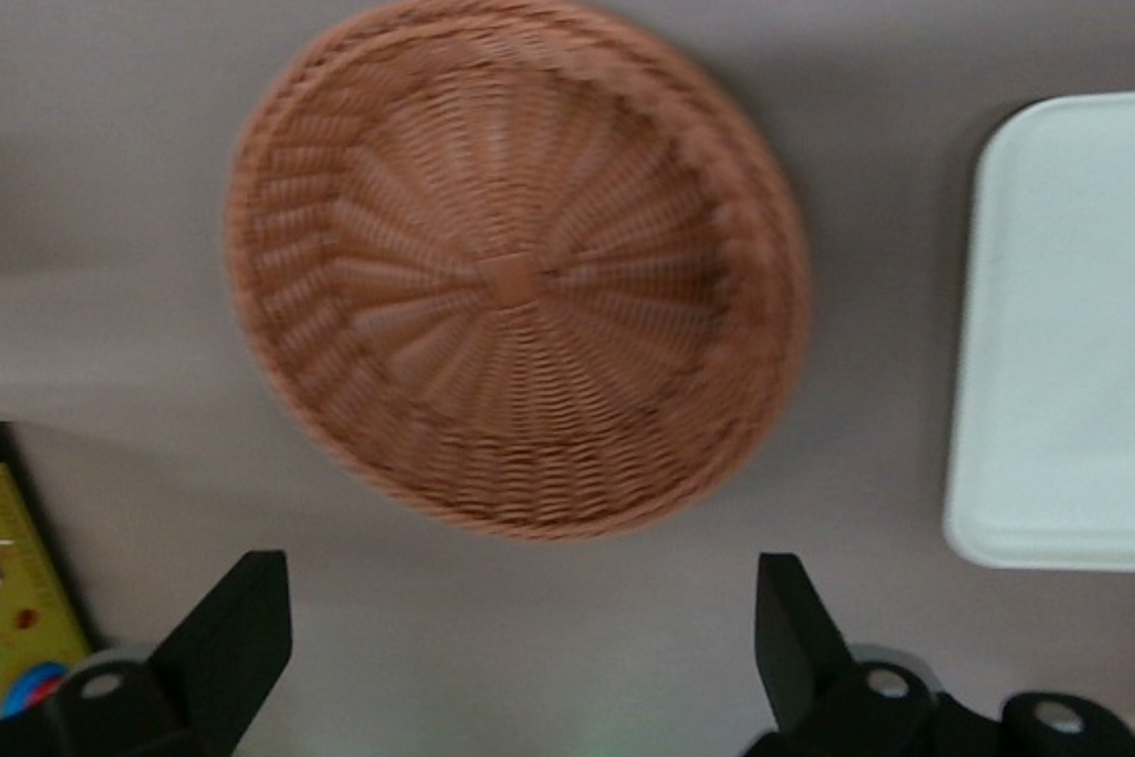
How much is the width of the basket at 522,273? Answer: 28.4 cm
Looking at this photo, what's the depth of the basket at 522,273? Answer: Close to 42.8 cm.
